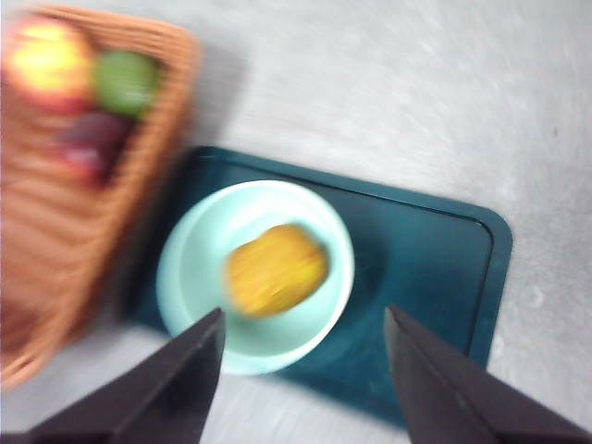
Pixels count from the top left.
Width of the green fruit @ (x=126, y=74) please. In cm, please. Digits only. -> 5.1
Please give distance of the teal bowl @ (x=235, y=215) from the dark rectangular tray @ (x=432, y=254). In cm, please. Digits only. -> 14.6
